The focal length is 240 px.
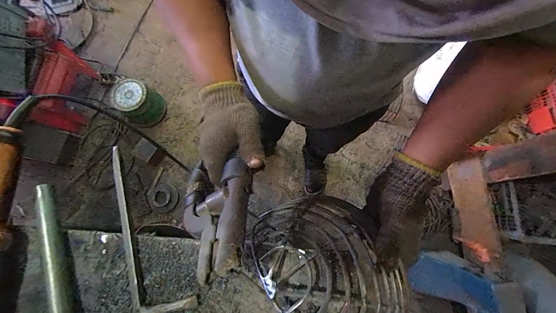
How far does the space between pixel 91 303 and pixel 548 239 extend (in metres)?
1.564

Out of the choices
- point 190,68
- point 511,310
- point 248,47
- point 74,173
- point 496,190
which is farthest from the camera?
point 190,68

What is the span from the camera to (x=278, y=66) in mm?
298

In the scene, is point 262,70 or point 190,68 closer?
point 262,70

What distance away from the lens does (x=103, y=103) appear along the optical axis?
130.4 centimetres

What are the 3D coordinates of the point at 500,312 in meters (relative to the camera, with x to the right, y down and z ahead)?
(0.700, 0.492, 0.769)

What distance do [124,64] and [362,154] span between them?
1.409 metres

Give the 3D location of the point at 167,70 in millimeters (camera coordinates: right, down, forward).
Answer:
(-626, -486, 1381)

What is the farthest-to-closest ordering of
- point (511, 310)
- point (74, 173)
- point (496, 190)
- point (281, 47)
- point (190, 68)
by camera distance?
point (190, 68) → point (74, 173) → point (496, 190) → point (511, 310) → point (281, 47)

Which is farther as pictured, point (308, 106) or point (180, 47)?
point (180, 47)

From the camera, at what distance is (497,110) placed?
277 millimetres

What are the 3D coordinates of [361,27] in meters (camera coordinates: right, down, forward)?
(0.076, -0.117, 0.222)

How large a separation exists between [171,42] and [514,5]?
1.588 metres

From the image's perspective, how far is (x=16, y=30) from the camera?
104.8 cm

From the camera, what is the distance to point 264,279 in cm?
27.1

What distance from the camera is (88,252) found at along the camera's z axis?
31.5 cm

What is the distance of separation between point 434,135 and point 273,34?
235 mm

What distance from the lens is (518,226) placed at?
3.047ft

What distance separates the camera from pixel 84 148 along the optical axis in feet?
4.058

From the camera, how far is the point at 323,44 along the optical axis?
0.833 feet

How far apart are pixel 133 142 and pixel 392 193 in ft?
4.419

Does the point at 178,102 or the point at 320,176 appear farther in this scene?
the point at 178,102

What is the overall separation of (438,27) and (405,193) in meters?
0.194
